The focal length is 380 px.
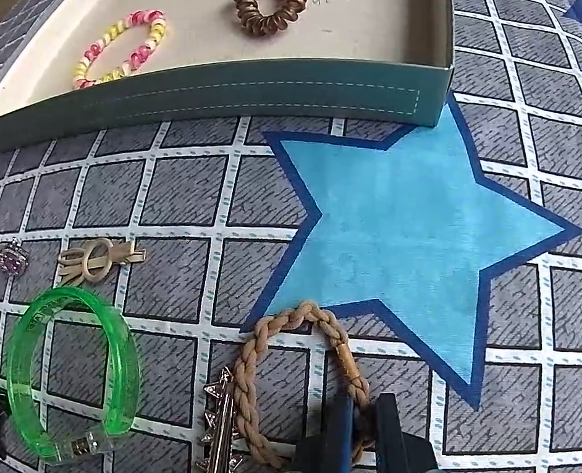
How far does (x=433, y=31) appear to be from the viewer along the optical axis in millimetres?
173

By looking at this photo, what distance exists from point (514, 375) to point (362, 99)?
0.403ft

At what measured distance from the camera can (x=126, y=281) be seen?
0.153 metres

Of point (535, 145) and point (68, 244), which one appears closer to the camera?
point (535, 145)

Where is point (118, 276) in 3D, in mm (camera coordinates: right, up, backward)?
(-76, -14, -155)

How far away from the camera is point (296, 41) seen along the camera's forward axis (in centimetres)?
18.5

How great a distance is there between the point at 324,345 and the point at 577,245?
0.113 m

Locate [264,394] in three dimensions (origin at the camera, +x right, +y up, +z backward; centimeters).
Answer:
(-1.1, -5.5, -12.6)

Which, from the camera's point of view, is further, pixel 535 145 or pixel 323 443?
pixel 535 145

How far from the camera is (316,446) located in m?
0.088

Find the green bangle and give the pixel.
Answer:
(74,372)

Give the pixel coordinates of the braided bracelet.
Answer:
[272,360]

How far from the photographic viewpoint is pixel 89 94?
0.526ft

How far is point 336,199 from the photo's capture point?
14.9 cm

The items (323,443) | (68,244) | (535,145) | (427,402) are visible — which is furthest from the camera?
(68,244)

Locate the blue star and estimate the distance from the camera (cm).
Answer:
(408, 236), 13.9 cm

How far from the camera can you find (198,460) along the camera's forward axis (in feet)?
0.392

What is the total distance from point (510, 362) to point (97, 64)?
0.933ft

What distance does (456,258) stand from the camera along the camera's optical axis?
5.21 inches

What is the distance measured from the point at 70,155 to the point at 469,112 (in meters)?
0.210
